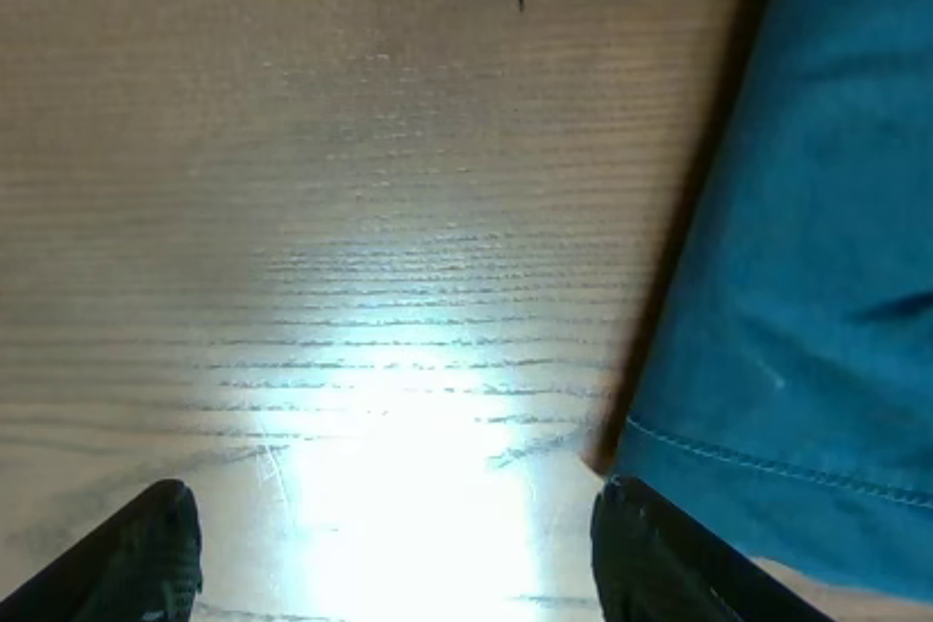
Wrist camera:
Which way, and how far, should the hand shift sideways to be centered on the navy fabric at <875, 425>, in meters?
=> Probably 0.162 m right.
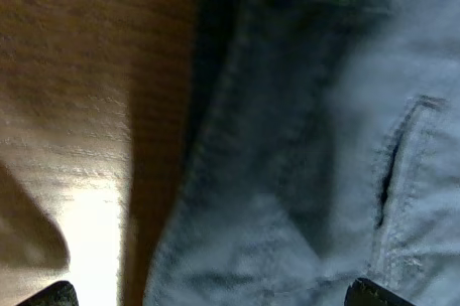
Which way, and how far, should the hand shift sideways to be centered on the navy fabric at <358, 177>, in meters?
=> Probably 0.058 m right.
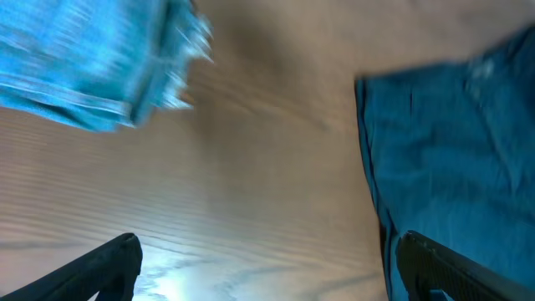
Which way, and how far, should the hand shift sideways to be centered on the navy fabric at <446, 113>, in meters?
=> Probably 0.263 m right.
